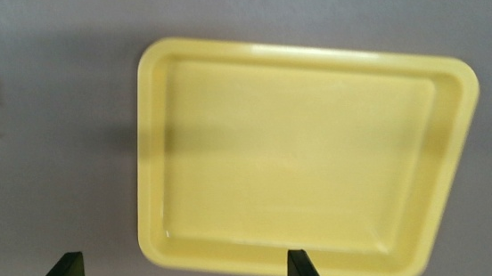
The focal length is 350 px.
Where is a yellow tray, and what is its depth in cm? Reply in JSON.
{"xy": [455, 148], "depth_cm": 34.7}
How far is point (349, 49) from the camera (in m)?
0.348
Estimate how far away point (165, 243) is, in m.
0.418
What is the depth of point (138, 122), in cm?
35.9
